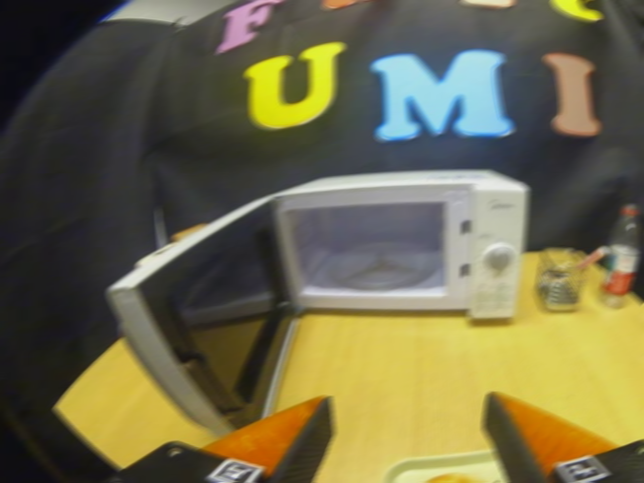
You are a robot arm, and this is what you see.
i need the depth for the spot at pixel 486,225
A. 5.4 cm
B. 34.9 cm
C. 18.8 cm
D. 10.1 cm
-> B
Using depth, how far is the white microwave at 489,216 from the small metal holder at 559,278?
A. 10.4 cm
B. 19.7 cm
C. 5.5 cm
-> B
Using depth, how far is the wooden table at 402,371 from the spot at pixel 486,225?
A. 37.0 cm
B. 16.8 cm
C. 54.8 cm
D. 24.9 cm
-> D
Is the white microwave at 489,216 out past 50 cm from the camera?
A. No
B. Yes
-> A
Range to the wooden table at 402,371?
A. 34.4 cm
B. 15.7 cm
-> A
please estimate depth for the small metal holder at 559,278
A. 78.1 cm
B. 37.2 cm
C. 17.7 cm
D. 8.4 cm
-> B
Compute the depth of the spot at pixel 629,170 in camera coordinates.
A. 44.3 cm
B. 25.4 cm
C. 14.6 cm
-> A
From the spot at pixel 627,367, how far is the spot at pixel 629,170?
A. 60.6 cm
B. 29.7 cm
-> A
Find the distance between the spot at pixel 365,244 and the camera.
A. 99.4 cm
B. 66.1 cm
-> B
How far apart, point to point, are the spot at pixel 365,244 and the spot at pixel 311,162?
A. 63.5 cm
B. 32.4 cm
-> B
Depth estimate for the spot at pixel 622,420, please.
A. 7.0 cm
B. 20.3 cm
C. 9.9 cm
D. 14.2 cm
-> D
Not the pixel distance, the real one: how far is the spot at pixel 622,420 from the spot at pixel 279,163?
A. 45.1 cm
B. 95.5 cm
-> B
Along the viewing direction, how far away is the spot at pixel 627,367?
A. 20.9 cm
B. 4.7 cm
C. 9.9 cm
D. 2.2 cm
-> A
